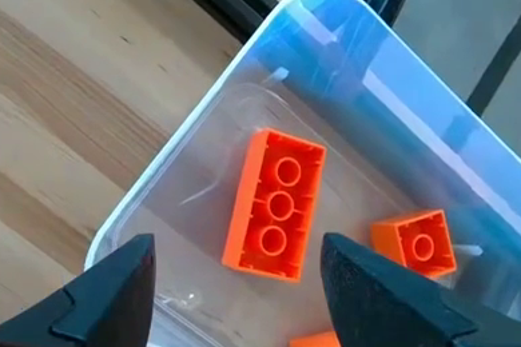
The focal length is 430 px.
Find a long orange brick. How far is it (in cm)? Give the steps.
Position in the image: (274, 203)
Edges: (260, 274), (288, 136)
Size in pixels = sqrt((288 - 260)**2 + (274 - 136)**2) = 141 px
Physical size ~ 6.5 cm
Distance = focal length * physical size / size in pixels = 430 * 6.5 / 141 = 19.8 cm
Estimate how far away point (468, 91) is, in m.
1.295
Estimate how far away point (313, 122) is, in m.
0.230
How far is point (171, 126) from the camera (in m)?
0.215
